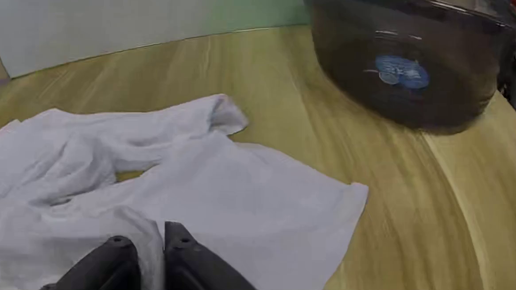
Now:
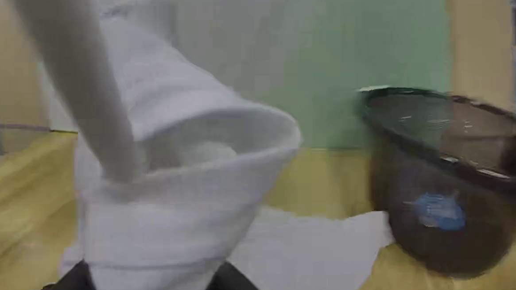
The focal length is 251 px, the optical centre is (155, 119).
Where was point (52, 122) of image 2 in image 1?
[10, 71]
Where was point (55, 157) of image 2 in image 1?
[18, 100]
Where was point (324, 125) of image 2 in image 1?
[267, 6]
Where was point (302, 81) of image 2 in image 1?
out of view
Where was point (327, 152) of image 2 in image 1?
[276, 31]
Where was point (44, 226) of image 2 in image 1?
hidden
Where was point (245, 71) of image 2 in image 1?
out of view
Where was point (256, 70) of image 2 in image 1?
out of view
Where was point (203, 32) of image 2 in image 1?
out of view
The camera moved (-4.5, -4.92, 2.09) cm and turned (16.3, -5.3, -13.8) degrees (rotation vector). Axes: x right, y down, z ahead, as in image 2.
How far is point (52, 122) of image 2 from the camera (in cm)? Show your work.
Same point in image 1: (10, 71)
Lens distortion: too large to triangulate
Depth ~ 79.3 cm
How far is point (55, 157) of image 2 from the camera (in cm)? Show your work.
Same point in image 1: (18, 100)
Lens distortion: too large to triangulate
Depth ~ 59.6 cm
